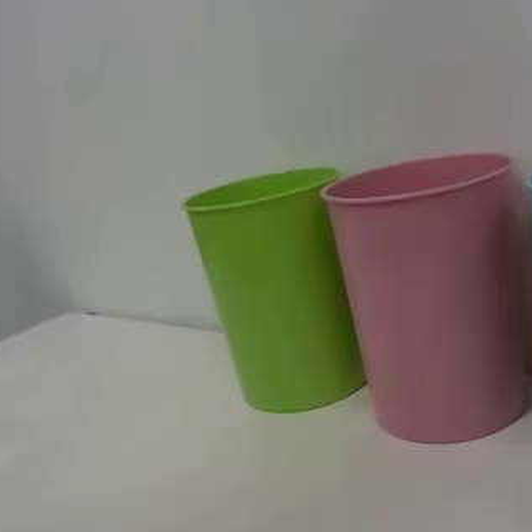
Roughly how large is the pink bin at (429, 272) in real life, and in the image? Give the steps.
Real size ≈ 26.4 cm
Edges: (415, 162), (453, 440)
Size in the image = sqrt((453 - 415)^2 + (440 - 162)^2) = 281 px
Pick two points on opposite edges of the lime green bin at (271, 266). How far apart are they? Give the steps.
Real size ≈ 26.6 cm
Edges: (259, 177), (300, 409)
Size in the image = sqrt((300 - 259)^2 + (409 - 177)^2) = 236 px
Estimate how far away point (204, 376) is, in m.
0.82
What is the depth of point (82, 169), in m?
0.97
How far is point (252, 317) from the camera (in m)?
0.64
